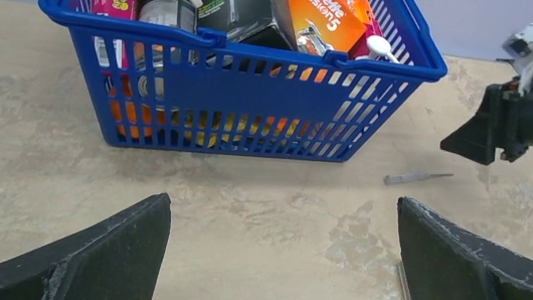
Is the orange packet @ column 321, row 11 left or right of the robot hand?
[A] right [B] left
[A] right
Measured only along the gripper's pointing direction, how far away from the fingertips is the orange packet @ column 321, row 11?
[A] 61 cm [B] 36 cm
[B] 36 cm
